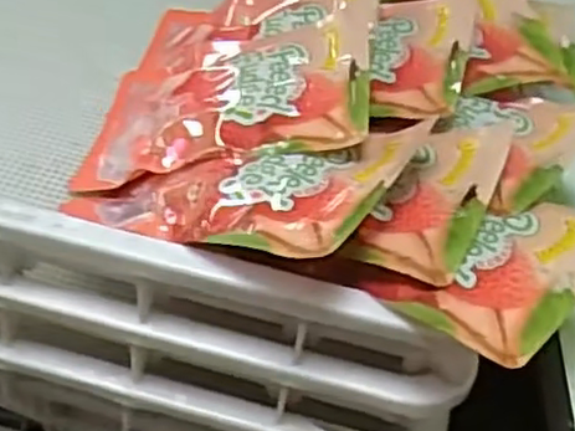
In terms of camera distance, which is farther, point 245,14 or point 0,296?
point 245,14

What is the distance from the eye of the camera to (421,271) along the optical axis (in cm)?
47.1

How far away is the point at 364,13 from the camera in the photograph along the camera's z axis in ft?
2.047

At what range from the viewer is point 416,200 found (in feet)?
1.706

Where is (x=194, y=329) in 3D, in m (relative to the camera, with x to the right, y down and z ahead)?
(-0.059, 0.073, 0.528)

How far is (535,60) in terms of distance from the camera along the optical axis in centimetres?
63.2

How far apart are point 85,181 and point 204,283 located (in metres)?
0.152

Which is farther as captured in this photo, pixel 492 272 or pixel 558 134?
pixel 558 134

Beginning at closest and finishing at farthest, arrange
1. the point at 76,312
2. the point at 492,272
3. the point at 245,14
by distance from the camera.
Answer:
the point at 492,272, the point at 76,312, the point at 245,14

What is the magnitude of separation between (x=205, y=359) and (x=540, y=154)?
0.890 feet

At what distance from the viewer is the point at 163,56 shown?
68.6cm

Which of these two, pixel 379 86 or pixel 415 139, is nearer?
pixel 415 139

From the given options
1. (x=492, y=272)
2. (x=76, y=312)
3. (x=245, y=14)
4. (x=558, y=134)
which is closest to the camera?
(x=492, y=272)

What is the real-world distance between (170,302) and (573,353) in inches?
10.93

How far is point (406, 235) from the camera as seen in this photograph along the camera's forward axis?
19.23 inches

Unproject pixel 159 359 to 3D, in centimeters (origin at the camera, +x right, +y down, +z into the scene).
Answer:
(-8.8, 9.9, 56.9)

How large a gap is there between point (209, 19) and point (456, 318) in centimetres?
38.4

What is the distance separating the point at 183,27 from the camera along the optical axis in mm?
717

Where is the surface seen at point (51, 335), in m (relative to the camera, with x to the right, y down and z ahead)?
(-0.170, 0.087, 0.592)

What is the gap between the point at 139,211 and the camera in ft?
1.782

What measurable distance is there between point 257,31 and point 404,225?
239 mm

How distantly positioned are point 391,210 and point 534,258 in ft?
0.286

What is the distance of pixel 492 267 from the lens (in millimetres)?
485
